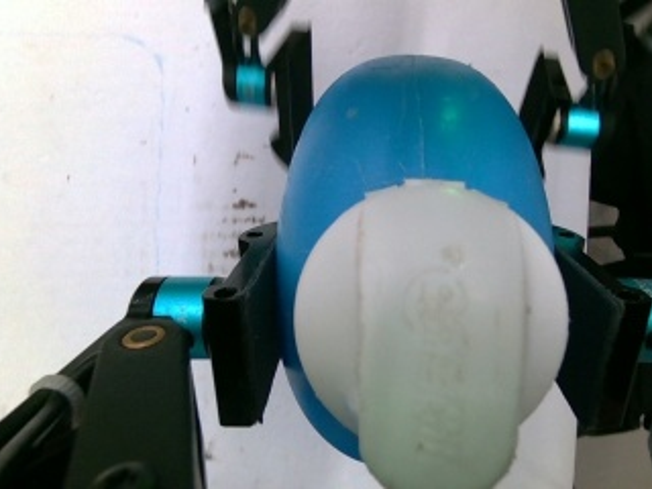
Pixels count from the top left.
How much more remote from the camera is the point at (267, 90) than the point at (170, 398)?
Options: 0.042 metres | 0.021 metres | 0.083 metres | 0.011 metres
0.083 metres
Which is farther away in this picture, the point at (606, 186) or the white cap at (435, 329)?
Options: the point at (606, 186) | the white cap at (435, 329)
the point at (606, 186)
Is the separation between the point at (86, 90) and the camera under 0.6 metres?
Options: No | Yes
Yes
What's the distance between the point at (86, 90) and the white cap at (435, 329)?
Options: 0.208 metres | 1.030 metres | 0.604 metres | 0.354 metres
0.354 metres
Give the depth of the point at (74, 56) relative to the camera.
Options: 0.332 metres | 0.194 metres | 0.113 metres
0.332 metres
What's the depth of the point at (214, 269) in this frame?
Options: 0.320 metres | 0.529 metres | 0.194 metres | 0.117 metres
0.320 metres
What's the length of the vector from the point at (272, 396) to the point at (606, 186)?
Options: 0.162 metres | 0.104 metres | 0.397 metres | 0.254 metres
0.397 metres
